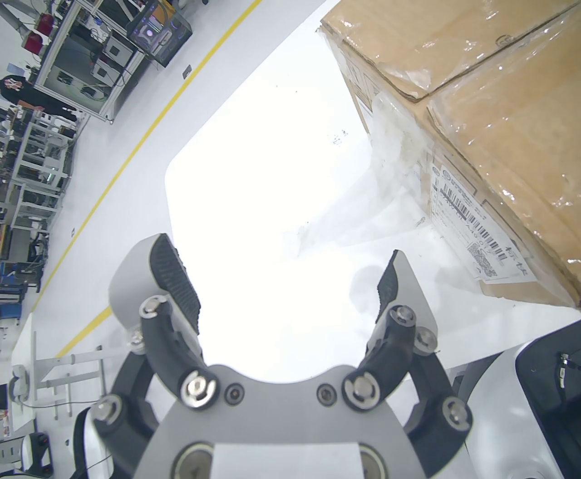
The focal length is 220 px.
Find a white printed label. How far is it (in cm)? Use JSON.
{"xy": [481, 243], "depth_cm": 13.3}
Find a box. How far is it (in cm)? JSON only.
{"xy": [396, 84], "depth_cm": 12.0}
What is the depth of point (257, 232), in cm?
37.0
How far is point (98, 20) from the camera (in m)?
2.077
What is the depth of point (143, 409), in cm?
6.8
